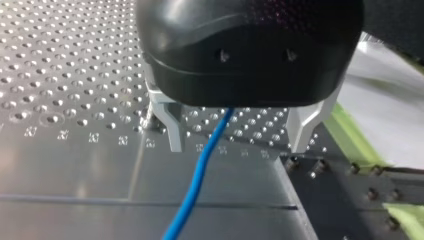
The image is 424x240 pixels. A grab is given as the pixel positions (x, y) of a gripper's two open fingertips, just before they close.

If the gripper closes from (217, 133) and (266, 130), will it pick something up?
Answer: No

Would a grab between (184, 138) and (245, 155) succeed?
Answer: Yes

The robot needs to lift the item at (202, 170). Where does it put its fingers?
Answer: [[195, 139], [230, 154]]

